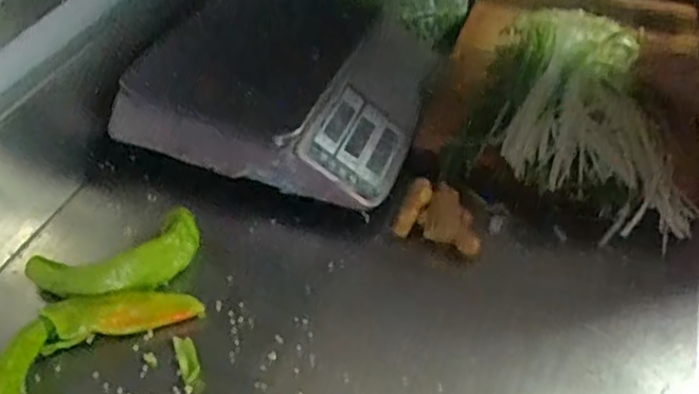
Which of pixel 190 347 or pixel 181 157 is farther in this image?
pixel 181 157

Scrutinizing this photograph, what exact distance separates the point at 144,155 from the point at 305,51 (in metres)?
0.25

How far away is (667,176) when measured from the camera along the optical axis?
2.291 ft

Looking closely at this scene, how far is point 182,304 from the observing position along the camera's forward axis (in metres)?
0.67

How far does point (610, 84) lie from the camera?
0.80 meters

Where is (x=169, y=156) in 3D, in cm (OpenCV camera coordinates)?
(-21.6, -4.9, 78.0)

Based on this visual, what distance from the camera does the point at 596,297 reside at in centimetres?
76.0

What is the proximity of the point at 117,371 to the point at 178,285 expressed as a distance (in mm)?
104

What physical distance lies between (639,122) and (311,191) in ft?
1.34

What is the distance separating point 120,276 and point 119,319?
4.7cm

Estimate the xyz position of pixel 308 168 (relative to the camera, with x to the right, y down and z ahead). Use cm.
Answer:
(-4.7, -3.2, 74.9)

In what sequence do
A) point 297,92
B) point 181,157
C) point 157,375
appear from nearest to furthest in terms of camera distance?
point 157,375 < point 297,92 < point 181,157

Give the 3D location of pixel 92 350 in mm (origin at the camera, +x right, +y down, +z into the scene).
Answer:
(-259, 154, 654)

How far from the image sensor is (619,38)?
86.9 cm

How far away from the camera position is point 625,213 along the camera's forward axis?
2.346 ft

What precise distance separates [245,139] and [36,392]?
1.109 ft

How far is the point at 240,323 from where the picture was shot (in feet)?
2.21

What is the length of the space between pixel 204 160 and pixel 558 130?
0.45 metres

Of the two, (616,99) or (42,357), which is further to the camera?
(616,99)

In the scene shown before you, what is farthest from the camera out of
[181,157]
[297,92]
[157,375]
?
[181,157]

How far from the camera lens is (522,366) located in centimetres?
63.4

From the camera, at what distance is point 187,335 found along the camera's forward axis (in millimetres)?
663
